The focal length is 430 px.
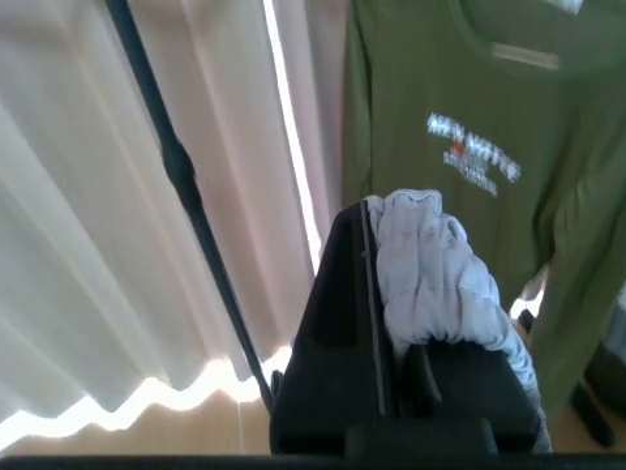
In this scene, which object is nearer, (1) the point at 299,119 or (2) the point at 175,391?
(1) the point at 299,119

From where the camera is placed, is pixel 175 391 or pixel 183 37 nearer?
pixel 183 37

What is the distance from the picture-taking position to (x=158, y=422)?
1220mm

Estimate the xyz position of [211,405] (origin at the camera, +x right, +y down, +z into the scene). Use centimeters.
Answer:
(-28.6, 48.9, 123.4)

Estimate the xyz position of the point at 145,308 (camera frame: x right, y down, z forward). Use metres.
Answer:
(-0.376, 0.168, 0.988)

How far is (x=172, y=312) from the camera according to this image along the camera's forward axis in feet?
3.393

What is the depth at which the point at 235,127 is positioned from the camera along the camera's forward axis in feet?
2.415

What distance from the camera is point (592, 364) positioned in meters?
0.992

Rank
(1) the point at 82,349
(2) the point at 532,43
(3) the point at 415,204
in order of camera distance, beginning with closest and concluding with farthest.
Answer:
1. (3) the point at 415,204
2. (2) the point at 532,43
3. (1) the point at 82,349

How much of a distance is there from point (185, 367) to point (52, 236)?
53.3 cm

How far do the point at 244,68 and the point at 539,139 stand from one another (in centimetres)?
42.6

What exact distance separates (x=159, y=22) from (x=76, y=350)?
0.805 m

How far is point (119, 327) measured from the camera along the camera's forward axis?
3.414 ft

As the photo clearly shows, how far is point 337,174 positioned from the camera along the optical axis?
2.574 ft

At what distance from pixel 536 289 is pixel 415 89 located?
35.7 cm

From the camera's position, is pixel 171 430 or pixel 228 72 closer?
pixel 228 72

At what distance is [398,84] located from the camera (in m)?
0.597

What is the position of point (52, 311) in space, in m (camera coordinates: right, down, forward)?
(-0.560, 0.165, 0.954)

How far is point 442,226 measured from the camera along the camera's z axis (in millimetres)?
101

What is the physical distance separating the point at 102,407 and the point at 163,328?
39.4 cm

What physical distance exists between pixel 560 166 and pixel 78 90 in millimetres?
669

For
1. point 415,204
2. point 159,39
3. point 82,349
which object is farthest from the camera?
point 82,349

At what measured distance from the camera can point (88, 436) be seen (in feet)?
3.985
